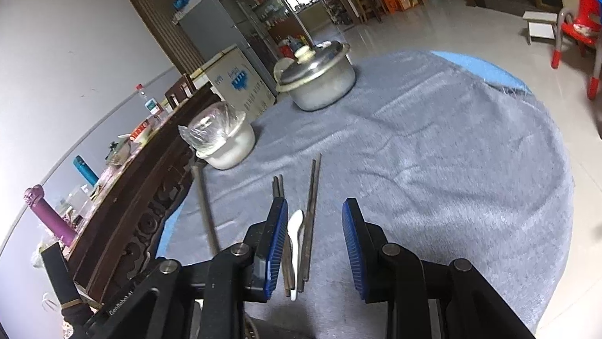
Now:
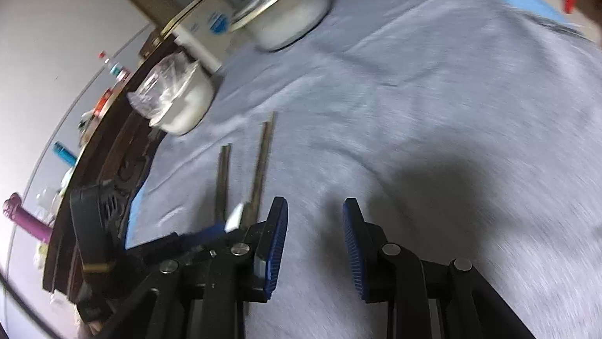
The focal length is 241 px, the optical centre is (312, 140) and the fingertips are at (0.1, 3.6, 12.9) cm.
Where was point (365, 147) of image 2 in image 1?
[387, 170]
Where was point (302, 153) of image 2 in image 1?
[345, 177]
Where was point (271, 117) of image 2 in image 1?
[318, 156]
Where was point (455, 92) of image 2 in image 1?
[441, 138]
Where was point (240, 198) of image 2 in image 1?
[298, 208]
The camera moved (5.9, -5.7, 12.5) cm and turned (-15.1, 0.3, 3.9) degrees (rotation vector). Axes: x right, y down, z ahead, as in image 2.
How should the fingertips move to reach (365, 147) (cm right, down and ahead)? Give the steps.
In image 1: (387, 170)
Lens distortion: small
With the camera's turn undone = (387, 170) rotated by (15.1, -0.3, -3.9) degrees = (386, 101)
Disparity in y = 101 − 147 = -46 px
Pixels from centre = 101 − 140 = -39 px
Depth = (focal length × move down − pixels from centre × move ahead) ÷ disparity = (241 × (-5.7) − (-39) × 12.5) ÷ (-46) = (-1373.7 − (-487.5)) ÷ (-46) = -886.2 ÷ (-46) = 19.3 cm
Right of the camera ≈ 4.4 cm
Down from the camera ≈ 0.5 cm
Offset = (right, down, depth) − fingertips = (4.4, 0.5, 19.3) − (0.1, 3.6, 12.9) = (4.3, -3.1, 6.4) cm
Is that point where the fingertips would close? no
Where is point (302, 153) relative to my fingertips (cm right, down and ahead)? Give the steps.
In image 1: (345, 177)
Lens distortion: small
With the camera's turn undone = (345, 177) rotated by (15.1, -0.3, -3.9) degrees = (344, 111)
Disparity in x = 344 − 302 = 42 px
Pixels from centre = 344 − 312 = 32 px
Depth = (focal length × move right − pixels from centre × move ahead) ÷ disparity = (241 × 5.9 − 32 × 12.5) ÷ 42 = (1421.9 − 400) ÷ 42 = 1021.9 ÷ 42 = 24.3 cm
Right of the camera = (x − centre x) × depth ÷ focal length = (302 − 312) × 24.3 ÷ 241 = -1.0 cm
Down from the camera = (y − centre y) × depth ÷ focal length = (153 − 140) × 24.3 ÷ 241 = 1.3 cm
Offset = (right, down, depth) − fingertips = (-1.0, 1.3, 24.3) − (0.1, 3.6, 12.9) = (-1.1, -2.3, 11.4) cm
Is that point where the fingertips would close? no
